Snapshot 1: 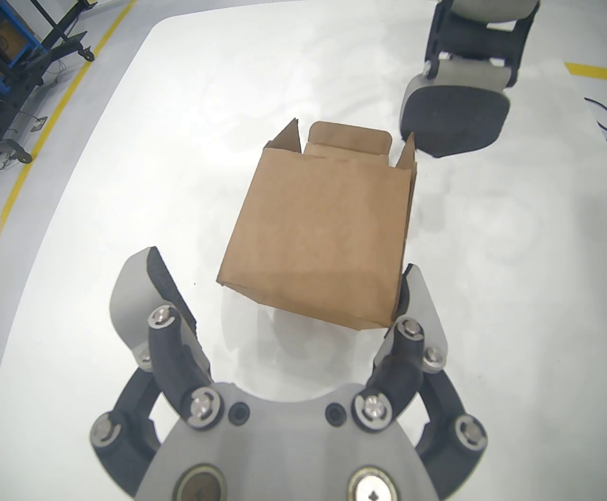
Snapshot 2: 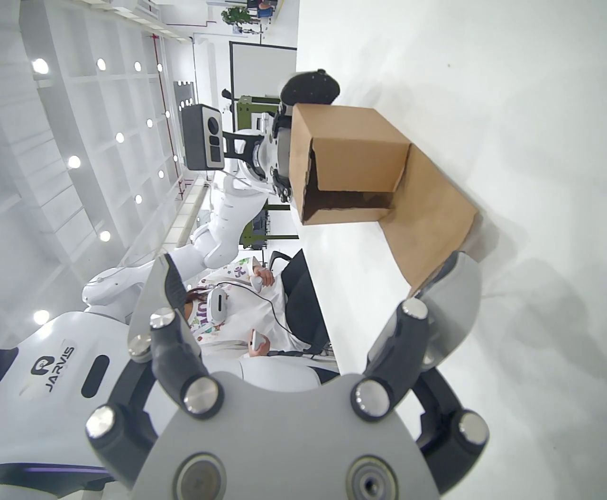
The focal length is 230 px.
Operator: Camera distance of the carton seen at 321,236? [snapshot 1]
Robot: 10.3 cm
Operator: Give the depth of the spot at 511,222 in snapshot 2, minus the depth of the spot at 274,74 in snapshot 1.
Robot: -16.8 cm
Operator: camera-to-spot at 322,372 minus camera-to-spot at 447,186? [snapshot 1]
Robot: -3.6 cm
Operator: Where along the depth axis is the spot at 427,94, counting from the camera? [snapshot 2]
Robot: 14.8 cm
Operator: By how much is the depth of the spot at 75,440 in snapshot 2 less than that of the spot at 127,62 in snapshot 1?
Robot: 117.2 cm
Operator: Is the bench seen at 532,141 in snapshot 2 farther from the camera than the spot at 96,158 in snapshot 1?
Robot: no
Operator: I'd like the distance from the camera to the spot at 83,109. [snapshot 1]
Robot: 135.4 cm
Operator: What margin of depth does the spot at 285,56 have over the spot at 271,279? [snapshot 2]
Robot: 29.5 cm
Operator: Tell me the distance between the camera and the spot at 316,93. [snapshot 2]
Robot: 21.8 cm
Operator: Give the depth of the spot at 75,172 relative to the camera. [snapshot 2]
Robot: 410.5 cm
